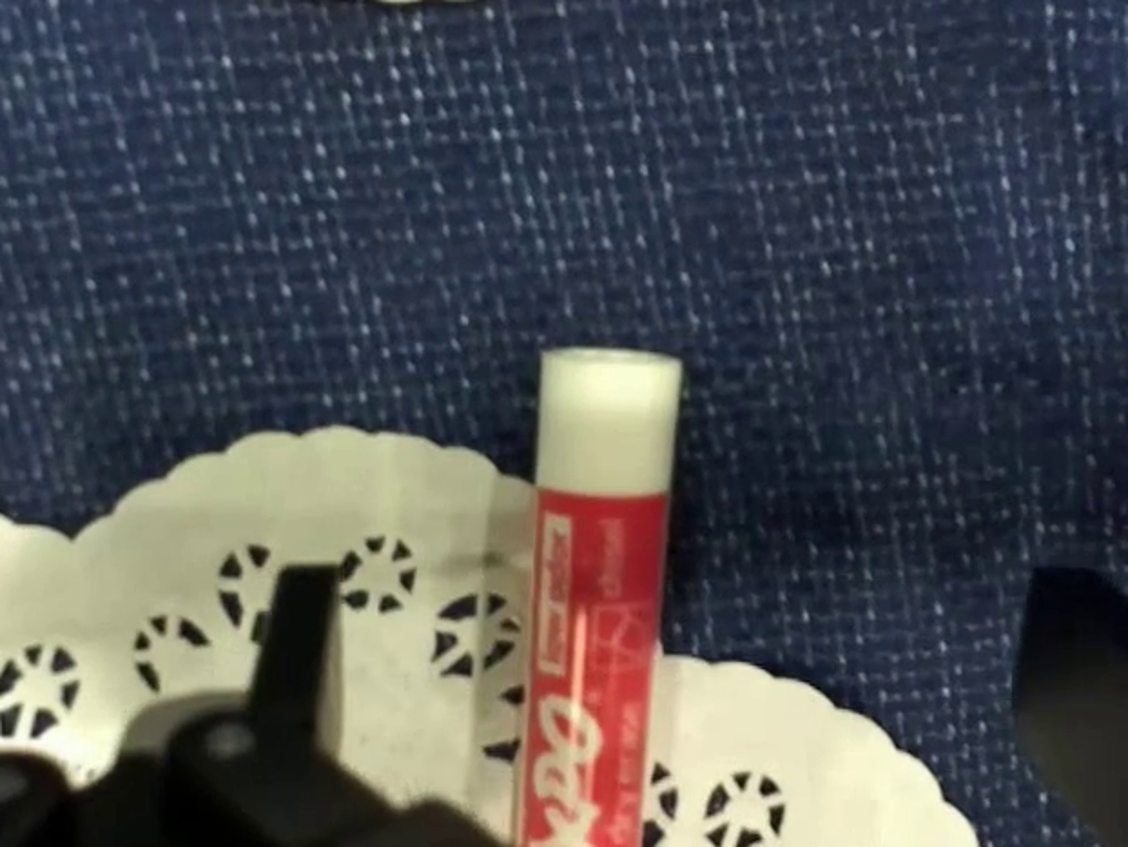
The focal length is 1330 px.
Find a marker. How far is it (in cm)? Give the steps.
Position in the image: (601, 595)
Opposite edges: (532, 631), (659, 640)
Span in pixels = √((659 − 532)² + (640 − 631)²) = 127 px
Actual span ≈ 1.7 cm
Distance = focal length × actual span ÷ span in pixels = 1330 × 1.7 ÷ 127 = 17.8 cm
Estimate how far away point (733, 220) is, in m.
0.180
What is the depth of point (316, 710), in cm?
12.2
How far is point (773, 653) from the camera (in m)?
0.192
